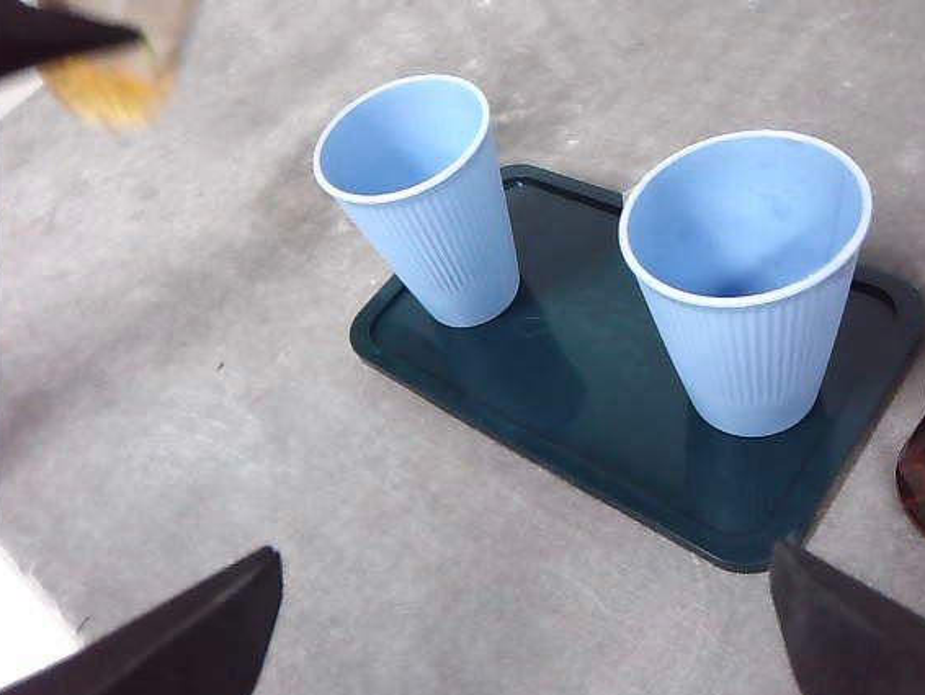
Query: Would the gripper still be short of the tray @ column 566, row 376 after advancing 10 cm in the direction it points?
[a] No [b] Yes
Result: b
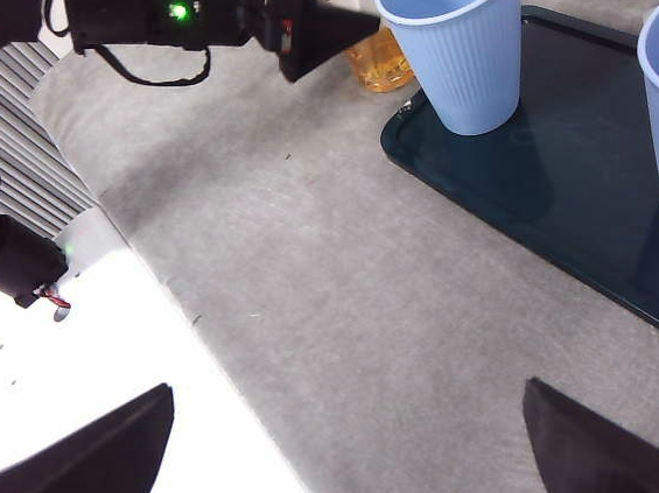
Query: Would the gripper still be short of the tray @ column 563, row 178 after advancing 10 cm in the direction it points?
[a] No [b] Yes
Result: b
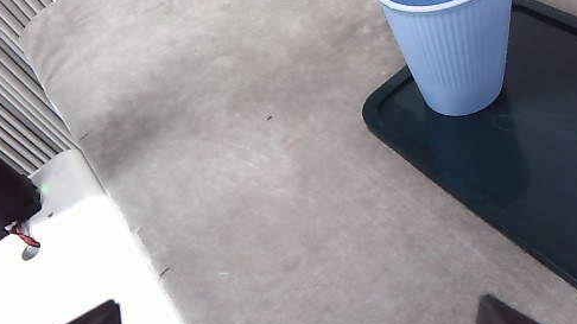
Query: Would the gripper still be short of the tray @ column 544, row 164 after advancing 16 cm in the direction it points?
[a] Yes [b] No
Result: a
